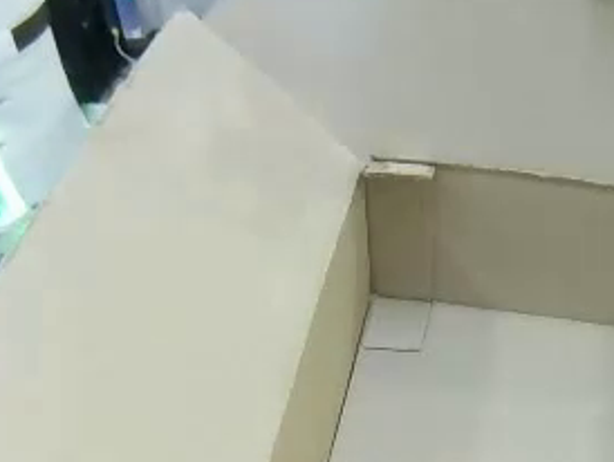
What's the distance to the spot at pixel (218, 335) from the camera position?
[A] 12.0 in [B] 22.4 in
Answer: [A] 12.0 in
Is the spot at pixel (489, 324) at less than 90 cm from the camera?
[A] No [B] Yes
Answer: [B] Yes
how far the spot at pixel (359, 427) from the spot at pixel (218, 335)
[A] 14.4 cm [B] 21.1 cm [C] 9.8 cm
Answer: [A] 14.4 cm
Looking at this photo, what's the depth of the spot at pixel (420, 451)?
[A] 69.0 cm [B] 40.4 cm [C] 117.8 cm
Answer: [B] 40.4 cm
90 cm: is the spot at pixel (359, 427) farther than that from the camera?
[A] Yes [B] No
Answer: [B] No
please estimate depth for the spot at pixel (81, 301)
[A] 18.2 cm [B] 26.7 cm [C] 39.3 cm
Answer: [B] 26.7 cm
